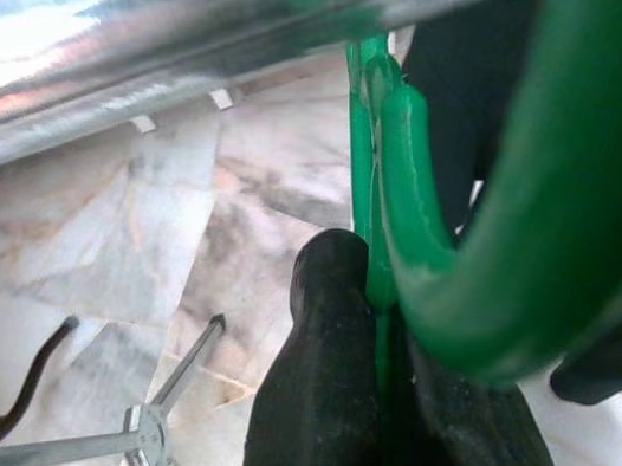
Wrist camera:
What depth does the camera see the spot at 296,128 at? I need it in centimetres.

Maybe 105.4 cm.

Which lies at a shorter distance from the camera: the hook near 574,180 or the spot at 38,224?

The hook near 574,180, it seems.

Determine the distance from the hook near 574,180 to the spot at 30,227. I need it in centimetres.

About 120.7 cm apart.

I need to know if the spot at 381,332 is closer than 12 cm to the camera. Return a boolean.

True

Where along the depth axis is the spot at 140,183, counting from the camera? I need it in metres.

It's roughly 1.064 m from the lens.

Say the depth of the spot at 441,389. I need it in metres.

Roughly 0.064 m.

